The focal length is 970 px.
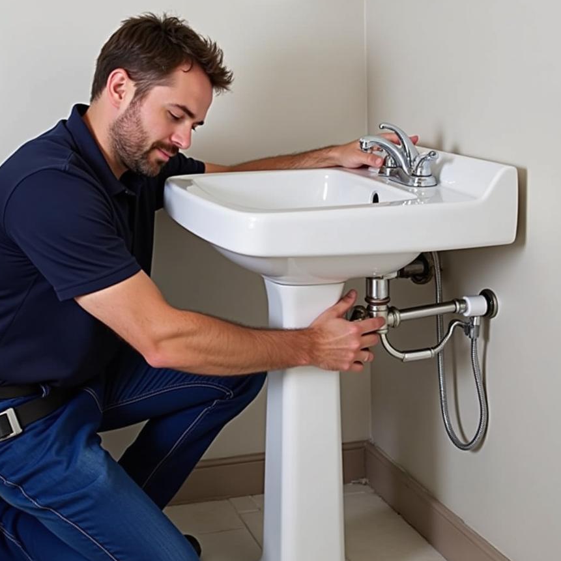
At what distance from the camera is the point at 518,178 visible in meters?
1.64

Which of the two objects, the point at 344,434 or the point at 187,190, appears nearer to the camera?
the point at 187,190

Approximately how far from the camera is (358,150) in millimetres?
1941

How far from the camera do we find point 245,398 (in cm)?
196

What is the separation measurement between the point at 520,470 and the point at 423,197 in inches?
20.3

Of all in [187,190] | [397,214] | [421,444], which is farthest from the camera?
[421,444]

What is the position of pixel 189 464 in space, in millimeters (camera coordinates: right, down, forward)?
(-186, 375, 1976)

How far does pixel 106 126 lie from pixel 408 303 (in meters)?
0.78

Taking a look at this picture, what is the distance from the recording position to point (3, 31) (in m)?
2.02

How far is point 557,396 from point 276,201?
689mm

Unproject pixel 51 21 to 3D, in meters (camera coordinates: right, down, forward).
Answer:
(-0.48, -0.54, 2.04)

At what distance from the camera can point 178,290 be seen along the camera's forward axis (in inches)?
87.8

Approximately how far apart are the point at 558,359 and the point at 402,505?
2.47 ft

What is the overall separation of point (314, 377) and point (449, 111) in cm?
59

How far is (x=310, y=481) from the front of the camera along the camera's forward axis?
5.74 feet

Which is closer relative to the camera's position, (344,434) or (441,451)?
(441,451)

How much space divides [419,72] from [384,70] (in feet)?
0.62

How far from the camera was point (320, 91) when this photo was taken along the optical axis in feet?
7.36

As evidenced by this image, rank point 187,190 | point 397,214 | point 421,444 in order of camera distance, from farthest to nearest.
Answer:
point 421,444, point 187,190, point 397,214

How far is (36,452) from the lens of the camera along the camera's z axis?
1677 mm

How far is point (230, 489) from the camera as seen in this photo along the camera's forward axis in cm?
234

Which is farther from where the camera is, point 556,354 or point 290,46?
point 290,46

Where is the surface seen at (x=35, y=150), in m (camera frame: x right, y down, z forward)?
(-0.41, -0.22, 1.64)
